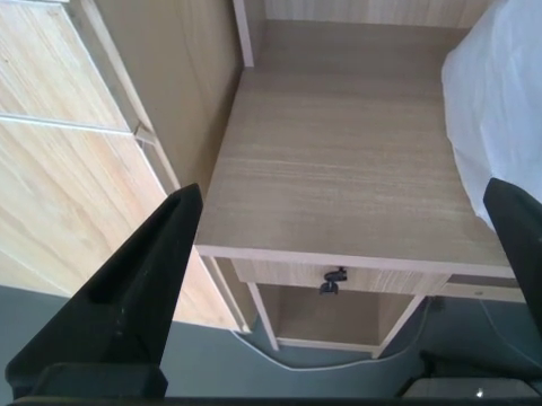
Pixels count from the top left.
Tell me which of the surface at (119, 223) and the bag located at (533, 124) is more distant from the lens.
surface at (119, 223)
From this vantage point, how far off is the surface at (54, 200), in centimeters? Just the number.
53.1
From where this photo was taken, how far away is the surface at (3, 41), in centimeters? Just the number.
31.1
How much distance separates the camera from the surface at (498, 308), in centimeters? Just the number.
102.7
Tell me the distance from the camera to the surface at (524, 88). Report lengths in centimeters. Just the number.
35.4
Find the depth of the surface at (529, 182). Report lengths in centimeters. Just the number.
35.3
